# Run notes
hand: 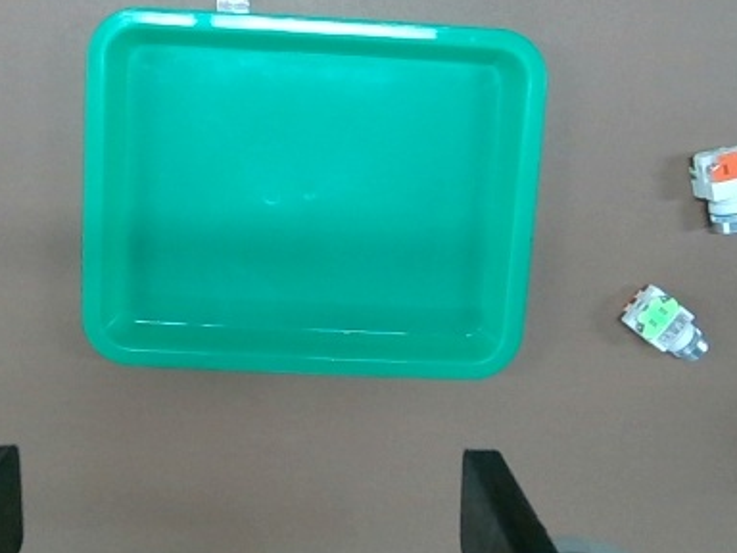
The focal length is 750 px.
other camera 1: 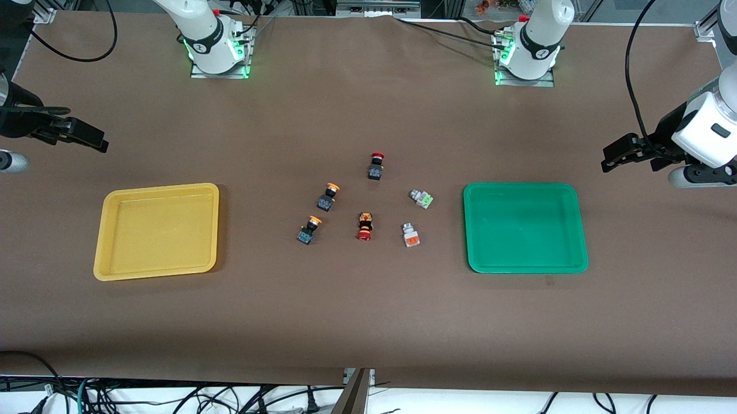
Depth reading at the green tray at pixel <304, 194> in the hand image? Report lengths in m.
0.577
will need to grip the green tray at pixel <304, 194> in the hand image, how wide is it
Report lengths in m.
0.334
